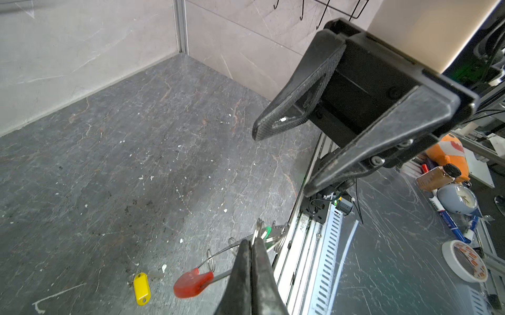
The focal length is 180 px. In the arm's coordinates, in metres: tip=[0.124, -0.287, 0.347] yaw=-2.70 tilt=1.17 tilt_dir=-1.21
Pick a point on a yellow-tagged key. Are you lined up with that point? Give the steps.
Yellow-tagged key: pixel (141, 285)
Going straight down, the gripper lands at: (219, 291)
Offset right in the picture ≈ -0.143 m
Offset up in the picture ≈ 0.008 m
Picture right, in the arm's axes = (cos(yaw), sin(yaw)) = (cos(-2.70), sin(-2.70)) = (-0.904, -0.427)
Picture up, in the arm's axes = (-sin(yaw), cos(yaw)) = (0.427, -0.904)
Move = offset right · picture right + offset up · picture up = -0.143 · (-0.904, -0.427) + 0.008 · (0.427, -0.904) = (0.133, 0.054) m
Goal = tip + move = (0.124, -0.287) + (0.133, 0.054) = (0.257, -0.233) m
Length of the move = √(0.133² + 0.054²) = 0.144 m
Lined up (within 0.02 m)? 0.144 ≥ 0.02, so no
